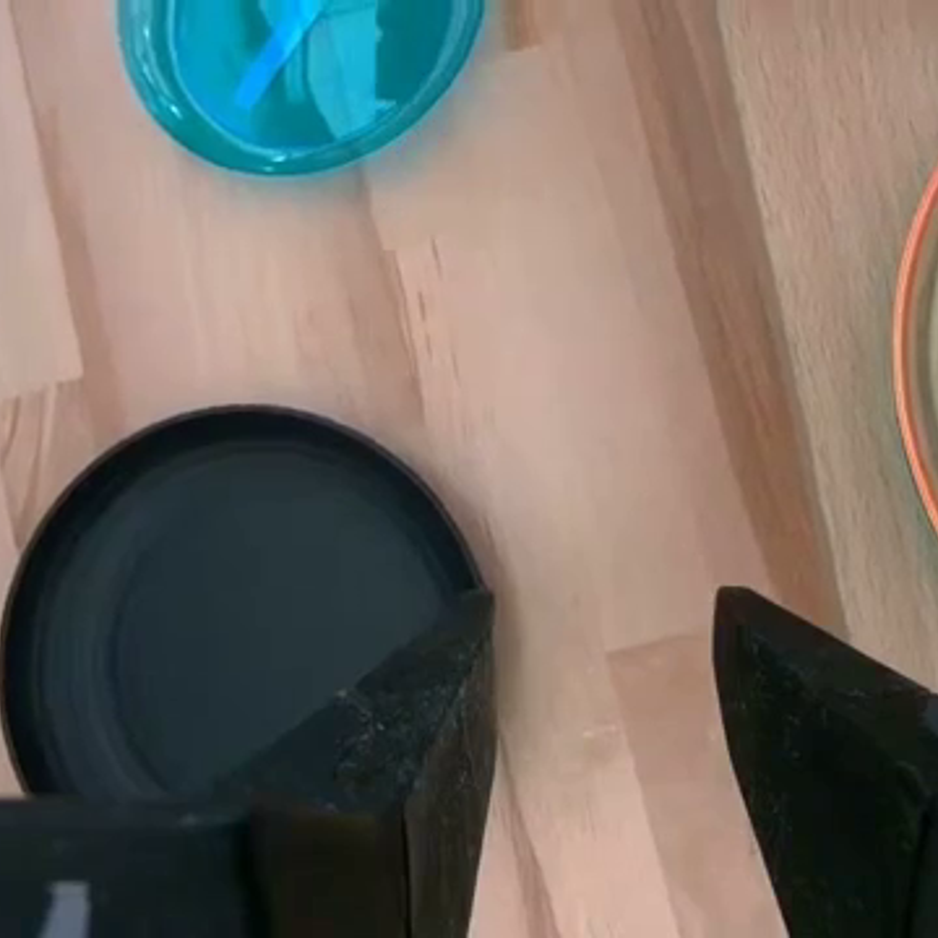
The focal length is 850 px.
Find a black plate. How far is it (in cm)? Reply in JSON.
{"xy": [248, 558], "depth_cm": 33.6}
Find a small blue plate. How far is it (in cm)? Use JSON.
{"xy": [285, 82], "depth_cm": 34.9}
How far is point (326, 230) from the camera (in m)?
0.345
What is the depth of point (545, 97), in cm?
33.8
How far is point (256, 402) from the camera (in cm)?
34.3
